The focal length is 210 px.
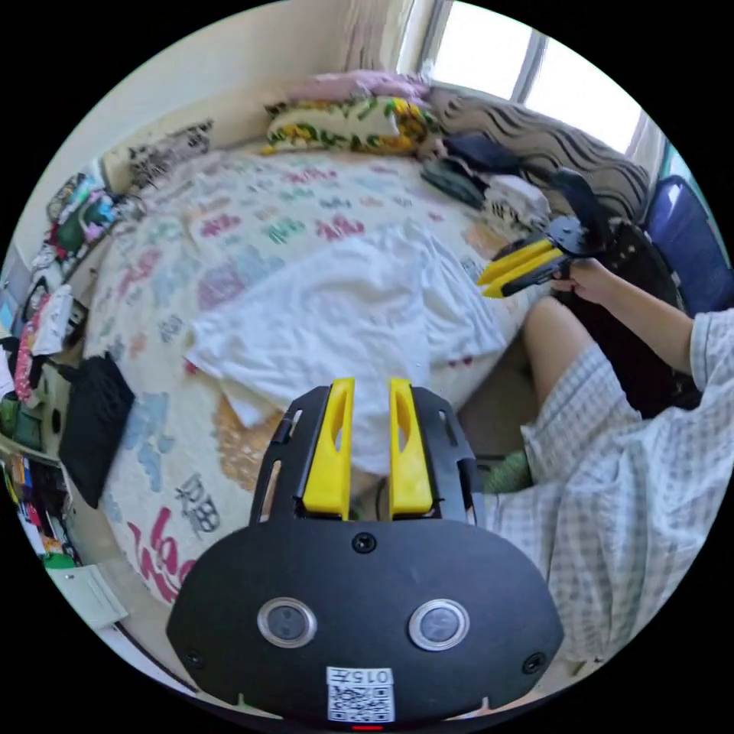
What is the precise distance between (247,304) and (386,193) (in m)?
0.63

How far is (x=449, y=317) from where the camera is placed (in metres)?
0.41

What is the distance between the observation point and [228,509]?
0.25 m

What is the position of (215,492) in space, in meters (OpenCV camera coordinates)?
(-0.240, 0.184, 0.255)

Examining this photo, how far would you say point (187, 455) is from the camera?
267mm

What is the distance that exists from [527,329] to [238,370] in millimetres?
679

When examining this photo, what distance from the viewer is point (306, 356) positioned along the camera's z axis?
0.35 meters

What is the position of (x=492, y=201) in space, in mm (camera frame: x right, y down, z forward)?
(436, -615, 536)

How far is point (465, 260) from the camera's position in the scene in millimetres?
486

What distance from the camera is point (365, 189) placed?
596 millimetres

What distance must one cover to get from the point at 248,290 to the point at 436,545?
489 millimetres

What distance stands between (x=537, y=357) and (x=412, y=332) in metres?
0.35

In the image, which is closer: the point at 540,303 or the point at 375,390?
the point at 375,390

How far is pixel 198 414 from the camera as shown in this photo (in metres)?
0.30

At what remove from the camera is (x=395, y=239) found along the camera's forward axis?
483mm

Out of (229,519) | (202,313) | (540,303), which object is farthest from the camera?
(540,303)

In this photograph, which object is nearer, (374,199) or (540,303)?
(540,303)

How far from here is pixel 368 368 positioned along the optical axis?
35.8 centimetres

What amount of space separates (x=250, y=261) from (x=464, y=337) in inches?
20.02

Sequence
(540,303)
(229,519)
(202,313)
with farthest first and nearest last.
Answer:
(540,303), (202,313), (229,519)

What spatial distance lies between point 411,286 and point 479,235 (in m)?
0.41

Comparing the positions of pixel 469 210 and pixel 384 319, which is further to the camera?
pixel 469 210

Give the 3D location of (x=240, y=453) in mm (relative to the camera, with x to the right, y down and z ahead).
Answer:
(-201, 122, 287)
